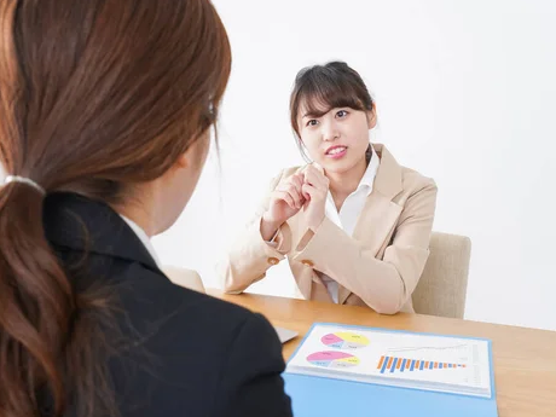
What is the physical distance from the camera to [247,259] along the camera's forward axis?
164 cm

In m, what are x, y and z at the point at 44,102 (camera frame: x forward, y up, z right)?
(0.56, 0.09, -0.21)

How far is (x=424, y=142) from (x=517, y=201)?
44 cm

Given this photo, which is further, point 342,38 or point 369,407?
point 342,38

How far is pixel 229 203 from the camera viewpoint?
3.23m

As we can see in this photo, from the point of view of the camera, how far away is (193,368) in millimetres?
537

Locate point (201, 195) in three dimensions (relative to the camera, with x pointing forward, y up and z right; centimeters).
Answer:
(331, 7, -40)

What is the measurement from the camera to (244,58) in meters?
3.05

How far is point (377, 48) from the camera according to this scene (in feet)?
9.08

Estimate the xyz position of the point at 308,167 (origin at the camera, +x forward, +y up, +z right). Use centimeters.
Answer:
(166, 11, 8)

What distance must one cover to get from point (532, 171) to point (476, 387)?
1718 mm

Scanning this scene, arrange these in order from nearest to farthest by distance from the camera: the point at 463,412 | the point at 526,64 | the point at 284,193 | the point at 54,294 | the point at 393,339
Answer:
the point at 54,294 < the point at 463,412 < the point at 393,339 < the point at 284,193 < the point at 526,64

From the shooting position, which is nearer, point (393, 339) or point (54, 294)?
point (54, 294)

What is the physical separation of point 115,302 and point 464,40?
240 centimetres

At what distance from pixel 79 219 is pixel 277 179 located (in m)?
1.38

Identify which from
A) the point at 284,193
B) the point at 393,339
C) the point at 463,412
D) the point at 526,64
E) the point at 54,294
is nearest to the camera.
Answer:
the point at 54,294

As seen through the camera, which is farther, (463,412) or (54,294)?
(463,412)

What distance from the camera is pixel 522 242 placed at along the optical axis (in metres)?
2.67

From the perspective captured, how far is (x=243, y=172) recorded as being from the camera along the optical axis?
316 cm

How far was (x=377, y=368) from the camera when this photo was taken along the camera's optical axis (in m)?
1.16

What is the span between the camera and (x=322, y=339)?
51.2 inches

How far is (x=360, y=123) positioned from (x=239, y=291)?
1.87 ft

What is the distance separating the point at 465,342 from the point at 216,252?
2145mm
